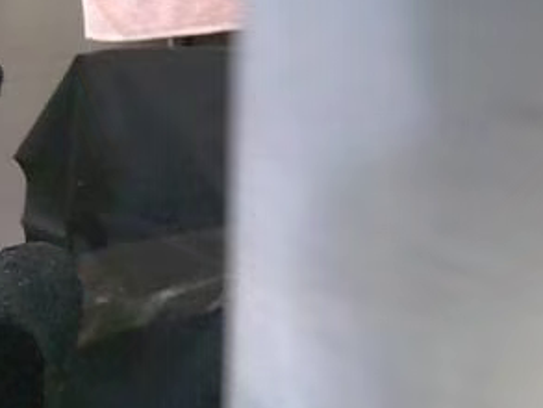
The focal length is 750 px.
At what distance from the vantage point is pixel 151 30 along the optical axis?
2.809 ft

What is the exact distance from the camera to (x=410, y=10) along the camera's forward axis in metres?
0.043

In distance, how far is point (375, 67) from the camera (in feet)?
0.145

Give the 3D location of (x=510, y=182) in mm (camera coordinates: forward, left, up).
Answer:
(41, -13, 1)

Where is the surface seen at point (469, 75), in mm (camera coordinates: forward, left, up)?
(41, -11, 7)

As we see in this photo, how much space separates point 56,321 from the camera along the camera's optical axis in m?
0.087

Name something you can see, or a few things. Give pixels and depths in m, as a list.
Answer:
- close white leg (497, 186): 0.042 m

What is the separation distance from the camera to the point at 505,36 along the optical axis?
0.039m

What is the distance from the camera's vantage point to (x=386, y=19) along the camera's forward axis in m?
0.044

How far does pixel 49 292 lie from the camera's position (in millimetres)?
87

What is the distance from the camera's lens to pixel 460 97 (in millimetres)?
41
